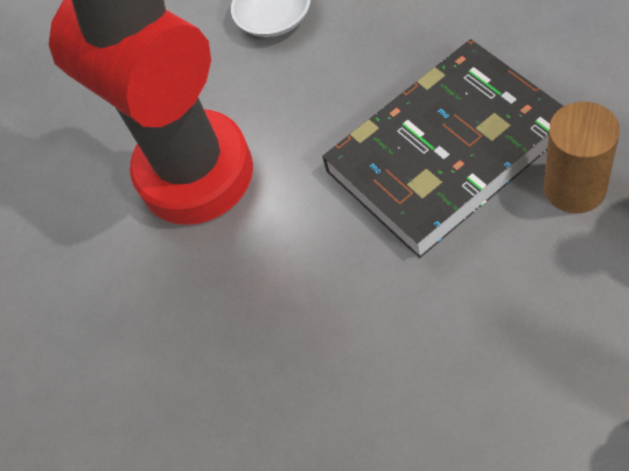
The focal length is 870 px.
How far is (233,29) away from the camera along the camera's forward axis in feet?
2.883

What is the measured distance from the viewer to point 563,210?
71.5 centimetres

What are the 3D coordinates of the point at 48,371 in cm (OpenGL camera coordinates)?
(-22.3, -11.4, -72.9)

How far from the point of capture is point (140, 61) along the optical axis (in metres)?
0.596

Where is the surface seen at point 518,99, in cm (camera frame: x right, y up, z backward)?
(17.7, 11.8, -74.5)

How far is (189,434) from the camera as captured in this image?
2.233 feet

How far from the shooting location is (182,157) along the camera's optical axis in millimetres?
721

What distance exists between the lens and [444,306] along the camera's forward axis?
695mm

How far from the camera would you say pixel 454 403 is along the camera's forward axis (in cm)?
65.5

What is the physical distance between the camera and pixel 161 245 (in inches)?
30.27

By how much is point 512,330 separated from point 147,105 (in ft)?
1.071

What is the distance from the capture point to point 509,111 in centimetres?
74.1

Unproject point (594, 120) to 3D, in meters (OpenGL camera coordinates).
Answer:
(0.213, 0.087, -0.654)
